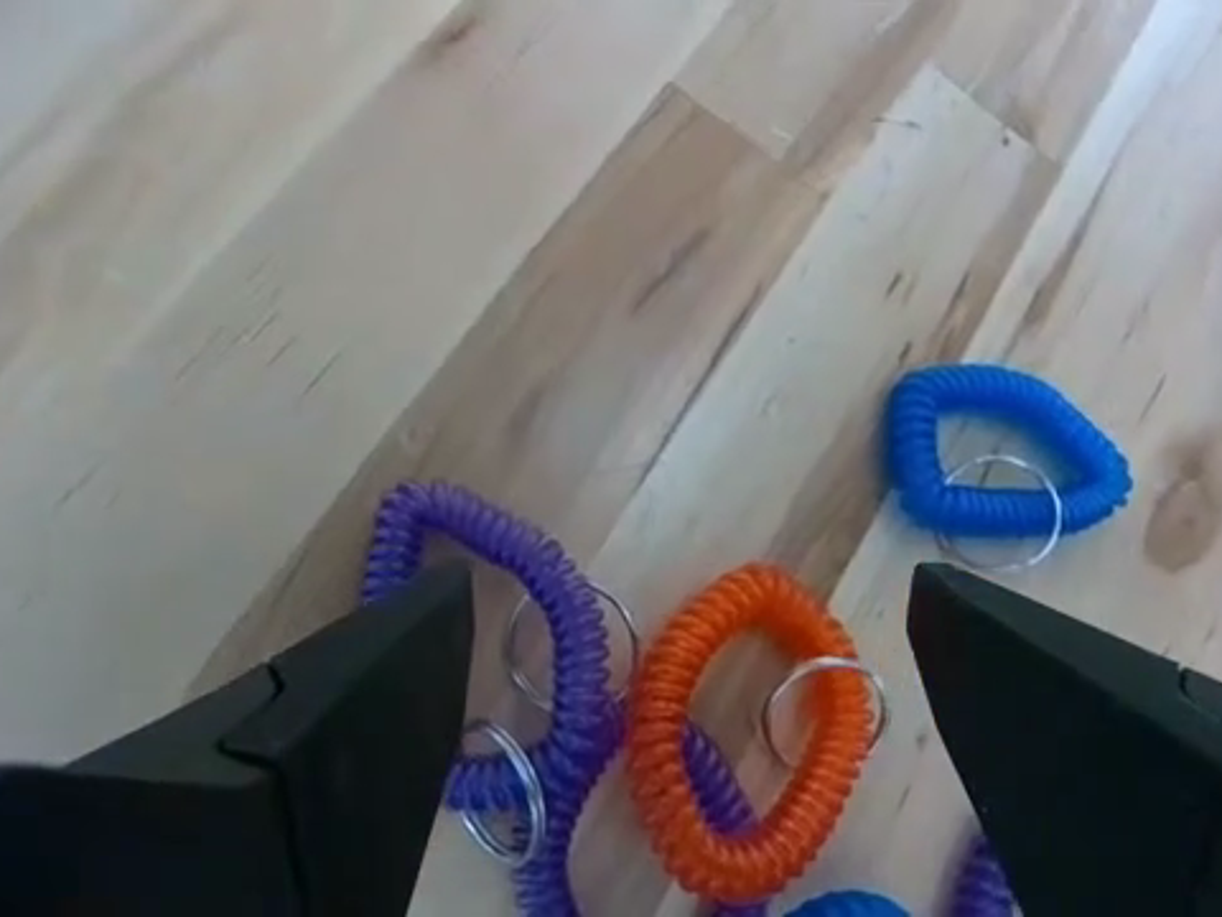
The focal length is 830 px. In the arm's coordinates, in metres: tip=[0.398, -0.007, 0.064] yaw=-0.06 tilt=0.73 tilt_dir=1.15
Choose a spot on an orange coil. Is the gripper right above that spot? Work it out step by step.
Orange coil: pixel (742, 867)
Going straight down, the gripper lands at: (618, 635)
Offset right in the picture ≈ 0.020 m
Offset up in the picture ≈ -0.037 m
Picture right, in the arm's axes = (cos(yaw), sin(yaw)) = (cos(-0.06), sin(-0.06)) = (0.998, -0.060)
Picture up, in the arm's axes = (-sin(yaw), cos(yaw)) = (0.060, 0.998)
Move = offset right × picture right + offset up × picture up = 0.020 × (0.998, -0.060) + (-0.037) × (0.060, 0.998) = (0.018, -0.038) m
Target = tip + move = (0.398, -0.007) + (0.018, -0.038) = (0.416, -0.045) m
Distance to move = √(0.018² + (-0.038)²) = 0.042 m
Lined up (within 0.02 m)? 0.042 ≥ 0.02, so no
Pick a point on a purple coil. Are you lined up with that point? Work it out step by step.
Purple coil: pixel (423, 508)
Going straight down, the gripper lands at: (618, 635)
Offset right in the picture ≈ -0.033 m
Offset up in the picture ≈ 0.021 m
Picture right, in the arm's axes = (cos(yaw), sin(yaw)) = (cos(-0.06), sin(-0.06)) = (0.998, -0.060)
Picture up, in the arm's axes = (-sin(yaw), cos(yaw)) = (0.060, 0.998)
Move = offset right × picture right + offset up × picture up = -0.033 × (0.998, -0.060) + 0.021 × (0.060, 0.998) = (-0.032, 0.023) m
Target = tip + move = (0.398, -0.007) + (-0.032, 0.023) = (0.366, 0.016) m
Distance to move = √((-0.032)² + 0.023²) = 0.039 m
Lined up (within 0.02 m)? 0.039 ≥ 0.02, so no
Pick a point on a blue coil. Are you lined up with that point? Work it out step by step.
Blue coil: pixel (996, 393)
Going straight down, the gripper lands at: (618, 635)
Offset right in the picture ≈ 0.083 m
Offset up in the picture ≈ 0.052 m
Picture right, in the arm's axes = (cos(yaw), sin(yaw)) = (cos(-0.06), sin(-0.06)) = (0.998, -0.060)
Picture up, in the arm's axes = (-sin(yaw), cos(yaw)) = (0.060, 0.998)
Move = offset right × picture right + offset up × picture up = 0.083 × (0.998, -0.060) + 0.052 × (0.060, 0.998) = (0.086, 0.047) m
Target = tip + move = (0.398, -0.007) + (0.086, 0.047) = (0.484, 0.040) m
Distance to move = √(0.086² + 0.047²) = 0.098 m
Lined up (within 0.02 m)? 0.098 ≥ 0.02, so no
